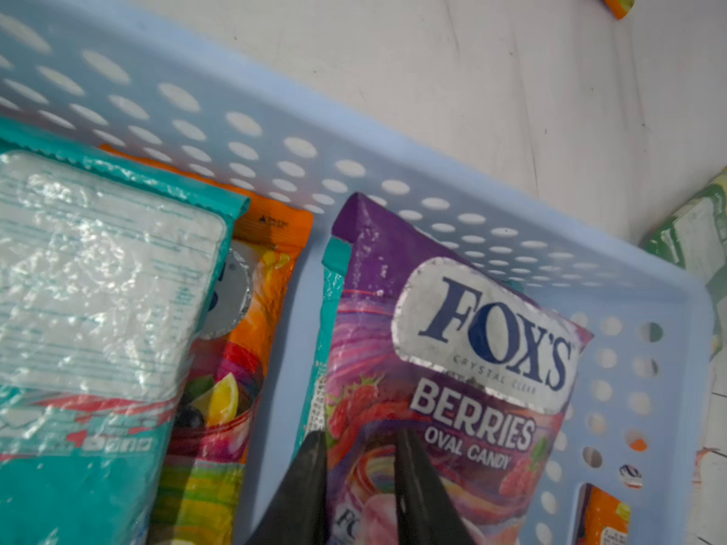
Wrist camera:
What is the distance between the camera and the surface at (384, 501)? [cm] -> Approx. 8.4 centimeters.
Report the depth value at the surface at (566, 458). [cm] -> Approx. 15.1 centimeters.
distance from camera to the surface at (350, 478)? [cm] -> Approx. 8.0 centimeters.
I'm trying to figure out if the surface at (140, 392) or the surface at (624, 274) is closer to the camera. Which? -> The surface at (140, 392).
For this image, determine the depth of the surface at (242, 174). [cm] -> Approx. 10.7 centimeters.
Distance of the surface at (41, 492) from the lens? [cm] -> Approx. 8.2 centimeters.
